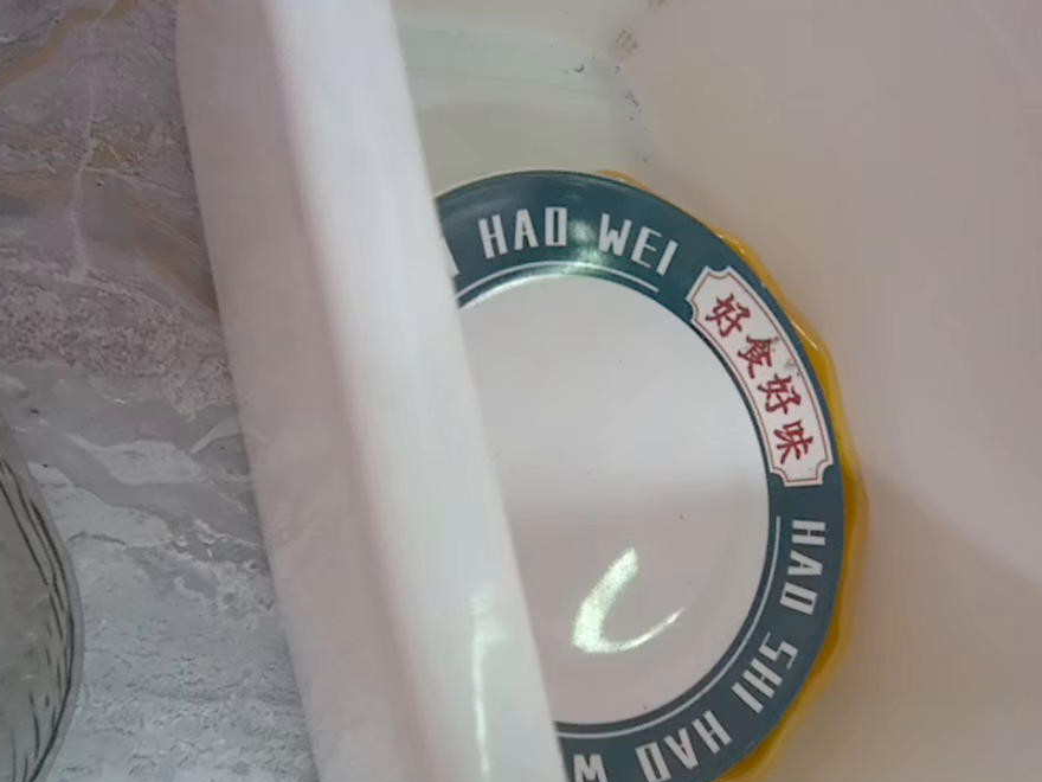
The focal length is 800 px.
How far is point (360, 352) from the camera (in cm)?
8.2
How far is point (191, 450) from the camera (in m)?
0.231
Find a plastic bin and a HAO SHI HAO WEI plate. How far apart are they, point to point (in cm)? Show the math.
Plastic bin: at (822, 1), depth ≈ 24.5 cm
HAO SHI HAO WEI plate: at (663, 441), depth ≈ 26.4 cm
Gap in the image plane ≈ 13.4 cm
Depth gap = 26.4 − 24.5 = 1.9 cm
Distance = √(gap in the image plane² + depth gap²) = √(13.4² + 1.9²) = 13.5 cm
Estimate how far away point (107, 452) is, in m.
0.220
